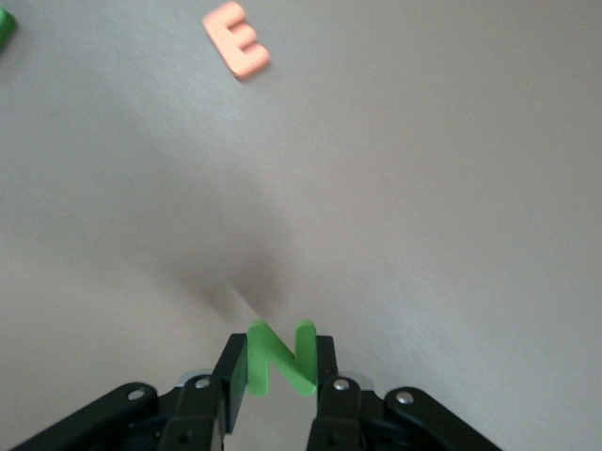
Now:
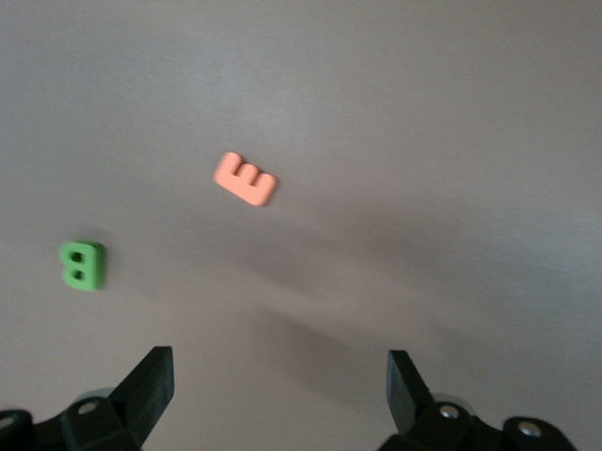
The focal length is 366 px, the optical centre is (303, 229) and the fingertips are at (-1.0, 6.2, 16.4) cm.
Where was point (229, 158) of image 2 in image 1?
[230, 8]
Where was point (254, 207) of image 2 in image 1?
[231, 75]
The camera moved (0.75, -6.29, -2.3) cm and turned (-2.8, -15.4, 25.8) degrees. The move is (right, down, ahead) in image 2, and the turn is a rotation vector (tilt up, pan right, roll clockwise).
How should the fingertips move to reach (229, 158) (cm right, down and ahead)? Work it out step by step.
Match in image 1: (230, 8)
Lens distortion: small
With the camera's turn undone = (230, 8) rotated by (2.8, 15.4, -25.8) degrees = (235, 27)
Shift in y = 27 - 158 = -131 px
Pixels from centre = 27 - 229 = -202 px
Depth = (focal length * move down - pixels from centre * move ahead) / shift = (366 * (-6.29) - (-202) * (-2.3)) / (-131) = (-2302.14 - 464.6) / (-131) = -2766.74 / (-131) = 21.1 cm
Right of the camera = (x - centre x) * depth / focal length = (229 - 303) * 21.1 / 366 = -4.3 cm
Down from the camera = (y - centre y) * depth / focal length = (158 - 229) * 21.1 / 366 = -4.1 cm
Offset = (right, down, depth) - fingertips = (-4.3, -4.1, 21.1) - (-1.0, 6.2, 16.4) = (-3.3, -10.3, 4.7) cm
Would closing now pinch that exact spot? no
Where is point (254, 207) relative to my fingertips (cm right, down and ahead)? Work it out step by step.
Match in image 1: (231, 75)
Lens distortion: small
With the camera's turn undone = (231, 75) rotated by (2.8, 15.4, -25.8) degrees = (264, 85)
Shift in y = 85 - 207 = -122 px
Pixels from centre = 85 - 229 = -144 px
Depth = (focal length * move down - pixels from centre * move ahead) / shift = (366 * (-6.29) - (-144) * (-2.3)) / (-122) = (-2302.14 - 331.2) / (-122) = -2633.34 / (-122) = 21.6 cm
Right of the camera = (x - centre x) * depth / focal length = (254 - 303) * 21.6 / 366 = -2.9 cm
Down from the camera = (y - centre y) * depth / focal length = (207 - 229) * 21.6 / 366 = -1.3 cm
Offset = (right, down, depth) - fingertips = (-2.9, -1.3, 21.6) - (-1.0, 6.2, 16.4) = (-1.9, -7.5, 5.2) cm
Would closing now pinch that exact spot? no
